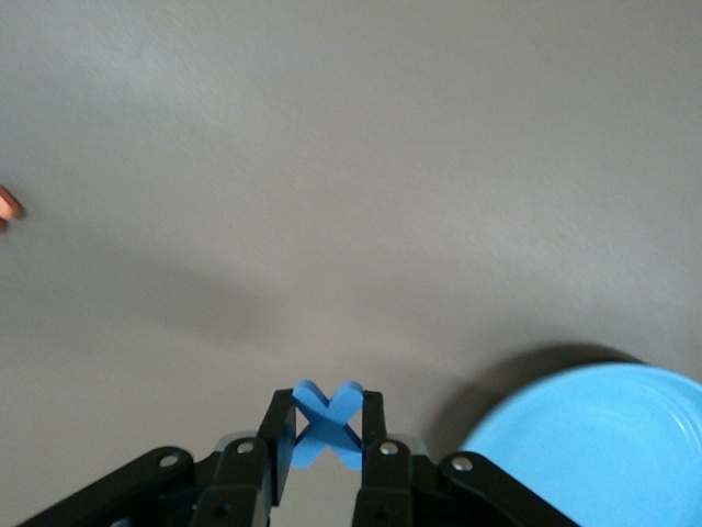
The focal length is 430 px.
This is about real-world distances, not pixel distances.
Straight-line distance, pixel 485,239 to pixel 587,457?
0.157 m
How far away does pixel 587,457 sit from the point where this was shot?
0.270 m
What depth would a depth sensor at the camera report for pixel 576,448?
0.268 m
Could you tell me how far apart pixel 686,293 and pixel 576,448 really are?
0.118 m
does pixel 686,293 sit further than 0.1 m away from the lens
yes
